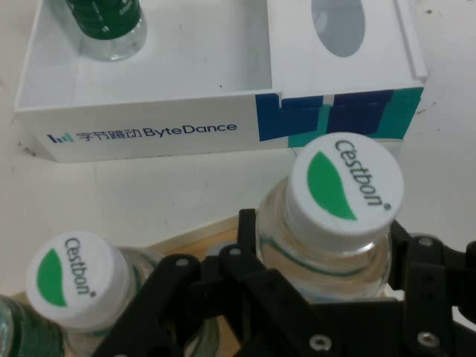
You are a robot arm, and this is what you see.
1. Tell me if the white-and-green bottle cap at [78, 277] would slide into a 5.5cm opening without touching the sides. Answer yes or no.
Yes.
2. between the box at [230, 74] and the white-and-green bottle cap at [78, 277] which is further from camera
Seen from the camera, of the box at [230, 74] and the white-and-green bottle cap at [78, 277] the further one is the box.
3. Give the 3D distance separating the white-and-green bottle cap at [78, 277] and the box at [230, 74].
distance from the white-and-green bottle cap at [78, 277] to the box at [230, 74] is roughly 31.3cm
